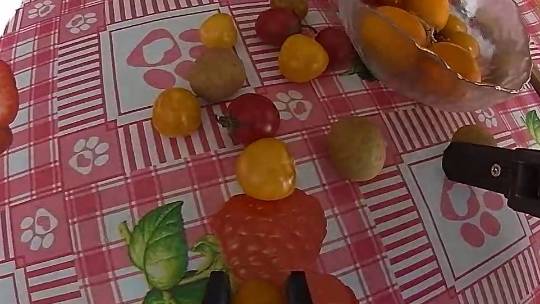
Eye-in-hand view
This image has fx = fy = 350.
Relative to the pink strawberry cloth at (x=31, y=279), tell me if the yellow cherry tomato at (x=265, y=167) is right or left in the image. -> Right
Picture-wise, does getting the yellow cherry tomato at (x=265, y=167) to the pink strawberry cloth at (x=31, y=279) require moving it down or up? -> Down
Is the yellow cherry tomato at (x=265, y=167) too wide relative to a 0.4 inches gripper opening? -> Yes
